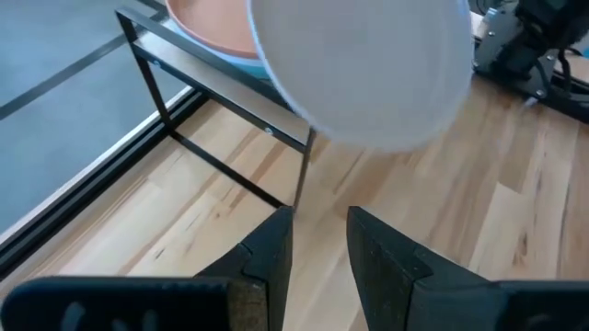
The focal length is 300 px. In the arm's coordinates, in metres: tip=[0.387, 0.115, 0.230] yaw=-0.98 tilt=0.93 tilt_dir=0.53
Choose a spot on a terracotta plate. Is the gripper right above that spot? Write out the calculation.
Terracotta plate: at (211, 26)
Going straight down, the gripper lands at: (290, 313)
Gap right in the picture ≈ -0.091 m
Gap up in the picture ≈ 0.241 m
Picture right, in the arm's axes = (cos(yaw), sin(yaw)) = (cos(-0.98), sin(-0.98)) = (0.557, -0.830)
Picture up, in the arm's axes = (-sin(yaw), cos(yaw)) = (0.830, 0.557)
Move = gap right × picture right + gap up × picture up = -0.091 × (0.557, -0.830) + 0.241 × (0.830, 0.557) = (0.149, 0.210) m
Target = tip + move = (0.387, 0.115) + (0.149, 0.210) = (0.536, 0.325) m
Distance to move = √(0.149² + 0.210²) = 0.257 m
Lined up (within 0.02 m)? 0.257 ≥ 0.02, so no
